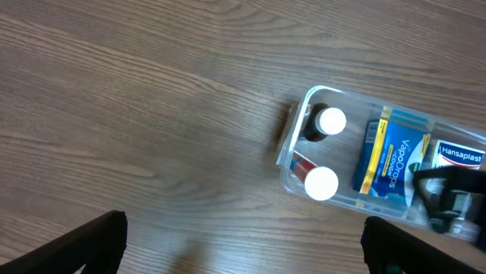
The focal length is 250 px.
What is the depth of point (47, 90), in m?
0.365
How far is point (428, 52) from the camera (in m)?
0.389
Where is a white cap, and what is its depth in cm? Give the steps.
Position in the image: (321, 183)
Edge pixels: (304, 183), (338, 183)
Apparent size = 338 - 304 = 34 px
Real size ~ 3.4 cm
Depth = focal length * real size / apparent size = 250 * 3.4 / 34 = 25.0 cm
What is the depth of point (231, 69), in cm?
37.5
